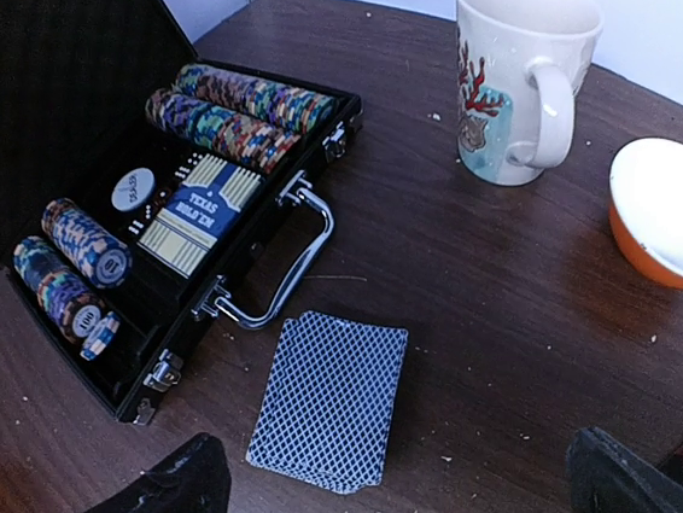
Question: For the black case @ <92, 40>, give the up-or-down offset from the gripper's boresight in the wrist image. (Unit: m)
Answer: Up 0.149 metres.

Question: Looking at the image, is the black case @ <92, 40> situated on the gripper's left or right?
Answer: Left.

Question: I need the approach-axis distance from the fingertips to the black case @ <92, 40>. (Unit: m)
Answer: ~0.275 metres.

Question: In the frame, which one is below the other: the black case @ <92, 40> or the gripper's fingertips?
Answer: The gripper's fingertips.

